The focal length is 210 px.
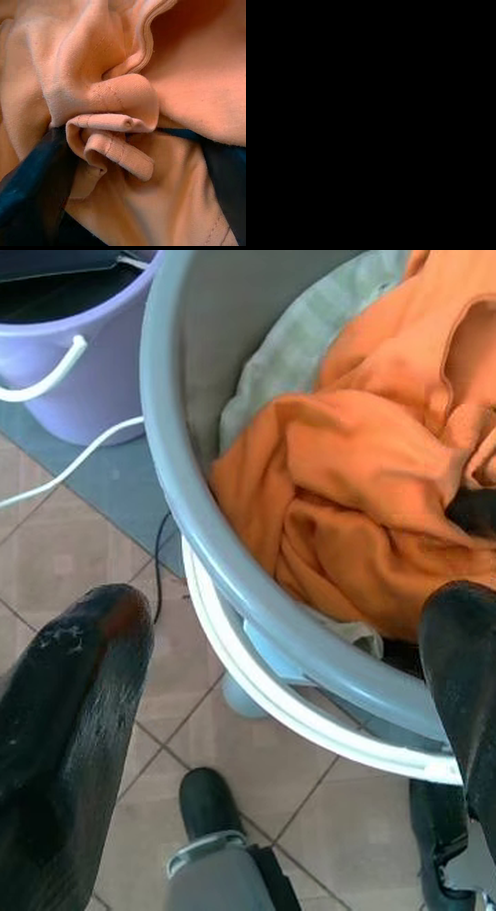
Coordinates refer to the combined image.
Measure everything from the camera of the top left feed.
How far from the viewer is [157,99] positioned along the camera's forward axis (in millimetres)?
82

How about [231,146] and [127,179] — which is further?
[127,179]

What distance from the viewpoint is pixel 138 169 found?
0.074 m

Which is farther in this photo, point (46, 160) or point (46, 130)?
point (46, 130)

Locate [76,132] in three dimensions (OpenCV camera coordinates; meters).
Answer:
(-0.016, 0.003, 0.072)

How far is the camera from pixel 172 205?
8.6 cm

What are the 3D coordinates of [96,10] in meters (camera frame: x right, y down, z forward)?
(-0.010, -0.041, 0.075)

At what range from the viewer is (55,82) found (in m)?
0.068

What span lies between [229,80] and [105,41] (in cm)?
4.7

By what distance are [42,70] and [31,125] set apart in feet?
0.072

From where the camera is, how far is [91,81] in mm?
75

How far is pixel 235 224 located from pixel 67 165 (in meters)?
0.062

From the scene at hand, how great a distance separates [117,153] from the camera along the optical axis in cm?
7.0

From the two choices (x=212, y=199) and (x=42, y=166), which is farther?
(x=212, y=199)

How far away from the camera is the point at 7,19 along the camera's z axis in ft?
0.403

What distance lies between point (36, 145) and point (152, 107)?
43mm

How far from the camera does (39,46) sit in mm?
78
